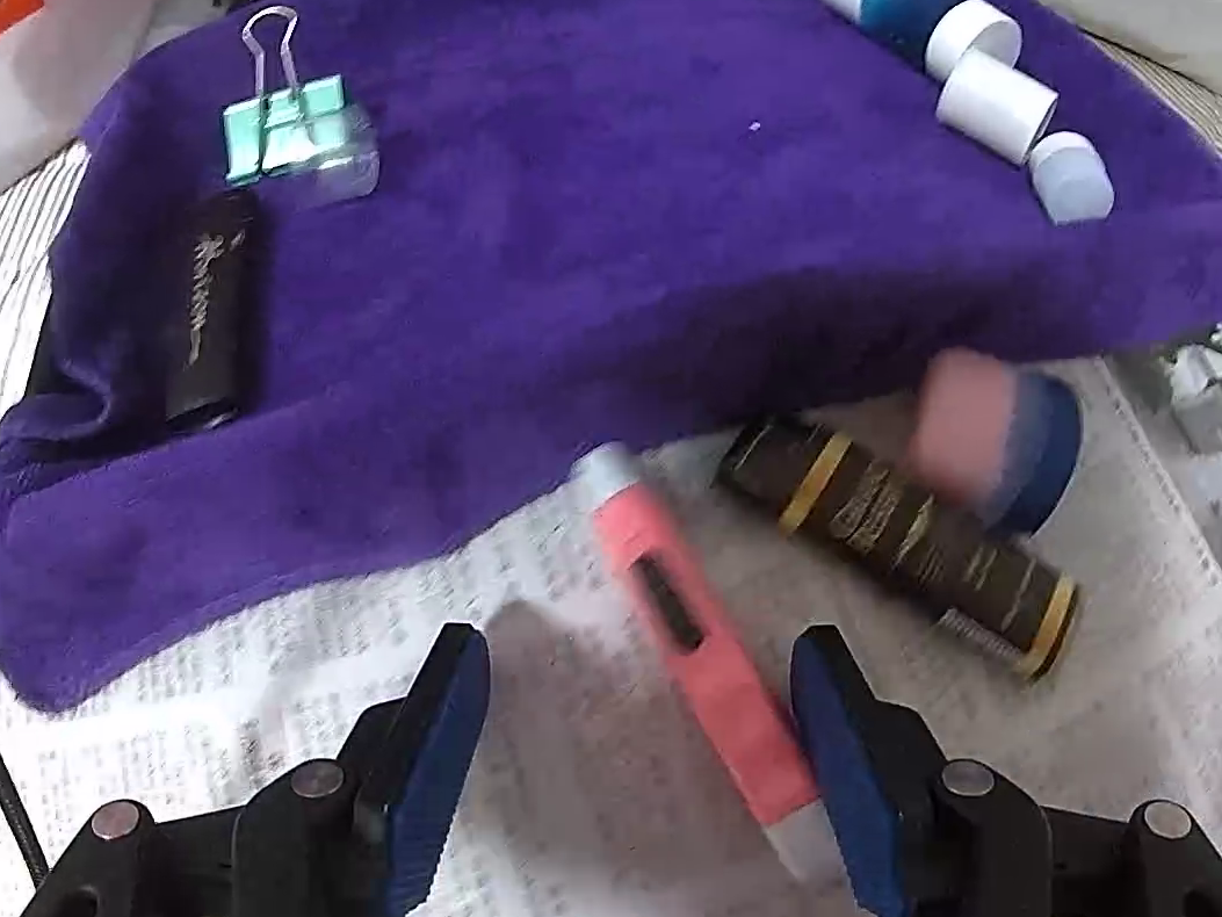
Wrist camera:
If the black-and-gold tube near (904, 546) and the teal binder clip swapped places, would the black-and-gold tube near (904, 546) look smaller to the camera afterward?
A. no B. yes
B
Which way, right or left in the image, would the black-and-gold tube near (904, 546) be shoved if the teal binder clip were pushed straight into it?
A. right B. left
A
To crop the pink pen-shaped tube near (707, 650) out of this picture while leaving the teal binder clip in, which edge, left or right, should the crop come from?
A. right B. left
A
